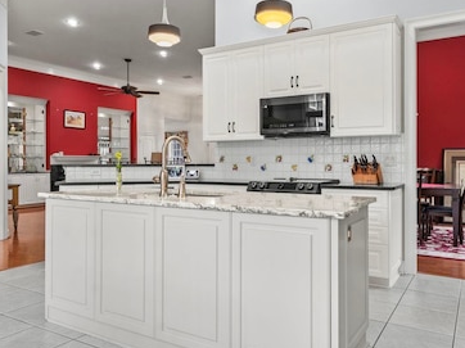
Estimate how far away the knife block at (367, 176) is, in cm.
381.4
